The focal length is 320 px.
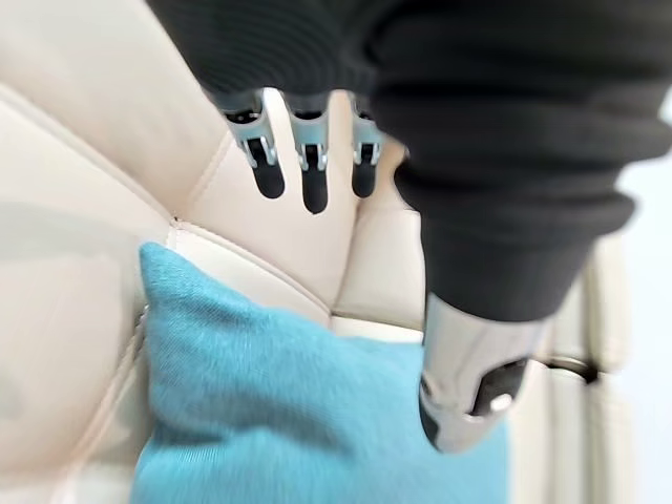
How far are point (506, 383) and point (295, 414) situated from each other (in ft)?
0.385

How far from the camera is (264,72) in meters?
0.079

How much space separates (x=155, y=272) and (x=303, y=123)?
118 millimetres

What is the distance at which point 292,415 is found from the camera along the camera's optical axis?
0.165 meters

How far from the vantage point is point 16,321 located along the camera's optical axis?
15.4 centimetres

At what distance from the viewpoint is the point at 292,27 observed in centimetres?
6.4

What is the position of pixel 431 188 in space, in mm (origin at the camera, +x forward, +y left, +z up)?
(63, -17, 14)

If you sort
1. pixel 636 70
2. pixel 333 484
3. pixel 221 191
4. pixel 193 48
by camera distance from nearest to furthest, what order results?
pixel 636 70 → pixel 193 48 → pixel 333 484 → pixel 221 191

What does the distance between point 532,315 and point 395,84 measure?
2.10 inches

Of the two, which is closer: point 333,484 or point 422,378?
point 422,378

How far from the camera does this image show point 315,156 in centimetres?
16.6

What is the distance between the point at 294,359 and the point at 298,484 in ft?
0.190

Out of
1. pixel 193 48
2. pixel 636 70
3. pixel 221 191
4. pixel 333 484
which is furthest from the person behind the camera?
pixel 221 191

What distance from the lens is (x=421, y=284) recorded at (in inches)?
20.93

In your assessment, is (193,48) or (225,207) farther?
(225,207)

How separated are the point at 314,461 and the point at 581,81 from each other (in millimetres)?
177

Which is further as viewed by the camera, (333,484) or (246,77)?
(333,484)

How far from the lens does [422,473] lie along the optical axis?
18.6 cm

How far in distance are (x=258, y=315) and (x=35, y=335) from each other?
0.111 meters

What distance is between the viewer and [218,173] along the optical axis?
282mm

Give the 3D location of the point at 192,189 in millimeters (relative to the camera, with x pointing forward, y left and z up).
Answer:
(260, 125, 57)

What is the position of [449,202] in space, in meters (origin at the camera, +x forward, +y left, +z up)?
(0.060, -0.020, 0.011)

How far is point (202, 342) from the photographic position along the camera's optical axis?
0.171 meters
